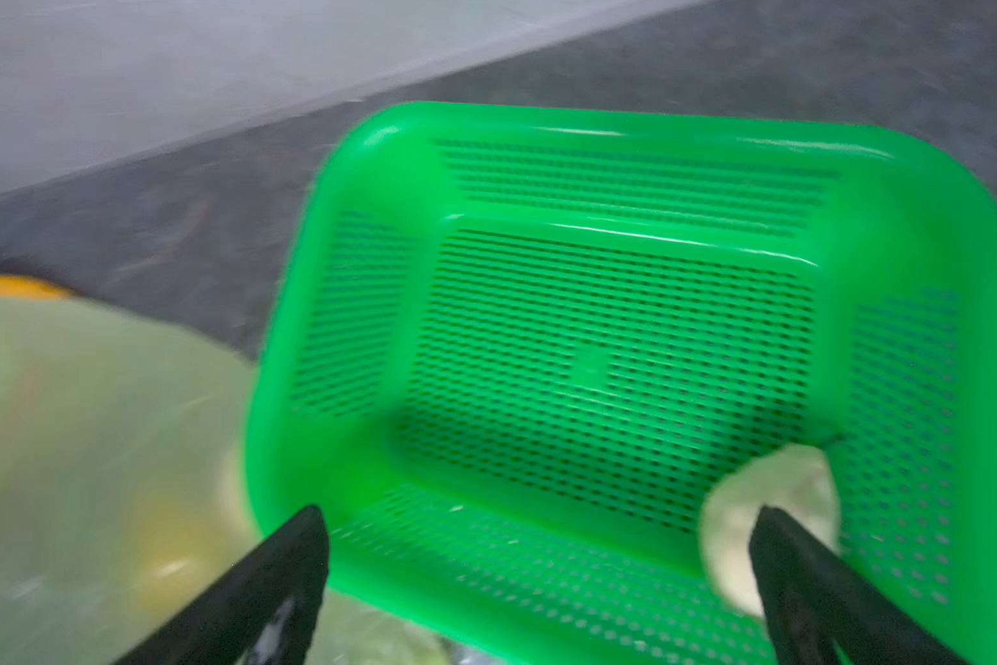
Counting only the direction the gripper points, the green basket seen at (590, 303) is ahead of the jaw tips by 222 mm.
